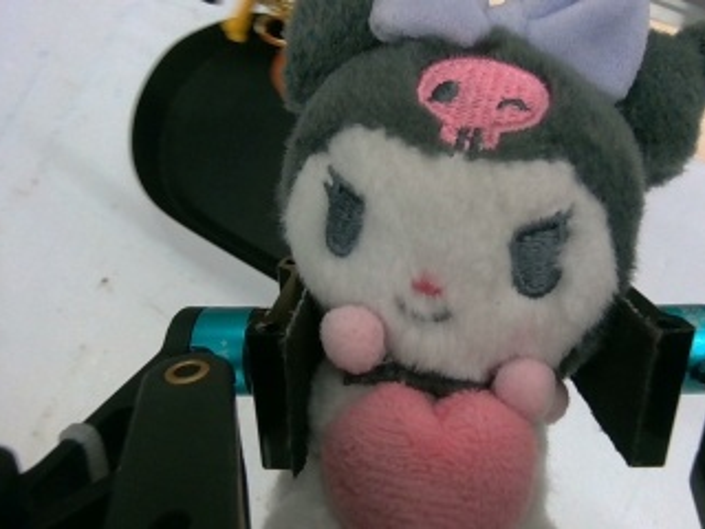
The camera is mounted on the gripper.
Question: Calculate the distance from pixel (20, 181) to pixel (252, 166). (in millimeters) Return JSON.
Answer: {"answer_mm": 209}

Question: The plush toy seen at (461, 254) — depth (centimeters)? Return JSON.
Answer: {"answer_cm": 6}

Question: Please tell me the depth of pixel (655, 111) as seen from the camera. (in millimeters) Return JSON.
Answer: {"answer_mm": 70}

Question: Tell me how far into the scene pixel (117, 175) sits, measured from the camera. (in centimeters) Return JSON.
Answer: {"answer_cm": 38}

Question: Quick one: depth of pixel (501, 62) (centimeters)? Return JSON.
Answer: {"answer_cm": 6}

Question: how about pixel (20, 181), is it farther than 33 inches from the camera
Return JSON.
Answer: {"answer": false}

